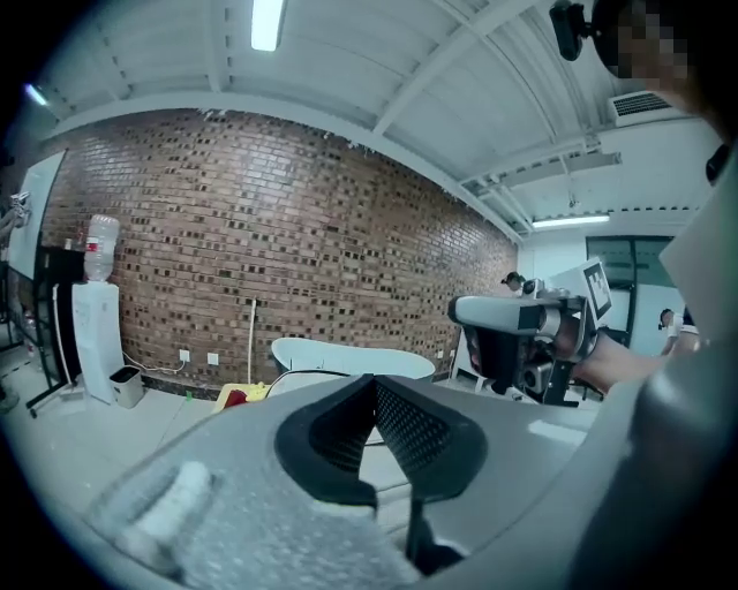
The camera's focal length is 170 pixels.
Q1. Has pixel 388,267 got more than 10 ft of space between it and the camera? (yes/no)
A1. No.

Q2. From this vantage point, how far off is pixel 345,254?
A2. Around 4.6 ft.

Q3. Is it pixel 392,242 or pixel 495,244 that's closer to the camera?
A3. Pixel 392,242 is in front.

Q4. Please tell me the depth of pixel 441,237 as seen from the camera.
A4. 6.2 ft from the camera.

